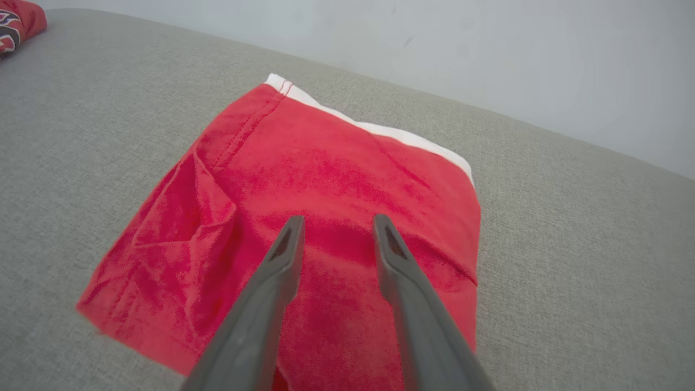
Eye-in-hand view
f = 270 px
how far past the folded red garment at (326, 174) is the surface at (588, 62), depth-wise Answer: 20.0 centimeters.
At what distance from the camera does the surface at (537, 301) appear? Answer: 15.6 centimeters.
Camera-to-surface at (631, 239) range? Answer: 19.2 centimeters.
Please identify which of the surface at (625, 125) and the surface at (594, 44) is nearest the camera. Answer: The surface at (594, 44).
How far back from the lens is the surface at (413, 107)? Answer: 26.8 centimeters.
